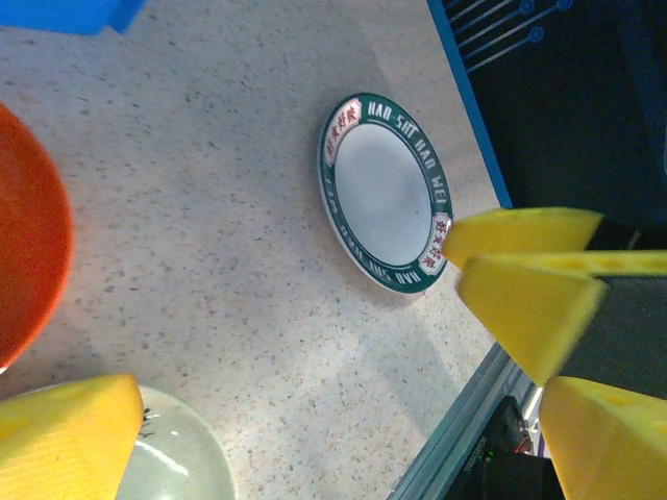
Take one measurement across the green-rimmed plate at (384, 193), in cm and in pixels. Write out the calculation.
True span ≈ 17.9 cm
Edges: (352, 95), (418, 292)
Span in the image = √((418 − 352)² + (292 − 95)²) = 208 px
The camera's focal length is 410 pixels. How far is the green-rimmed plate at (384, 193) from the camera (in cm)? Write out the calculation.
Depth = focal length × true span / span in the image = 410 × 17.9 / 208 = 35.3 cm
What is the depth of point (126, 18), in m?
0.209
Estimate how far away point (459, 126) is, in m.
0.511
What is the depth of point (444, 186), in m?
0.421
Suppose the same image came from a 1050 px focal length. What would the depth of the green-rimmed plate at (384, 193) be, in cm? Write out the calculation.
Depth = focal length × true span / span in the image = 1050 × 17.9 / 208 = 90.4 cm
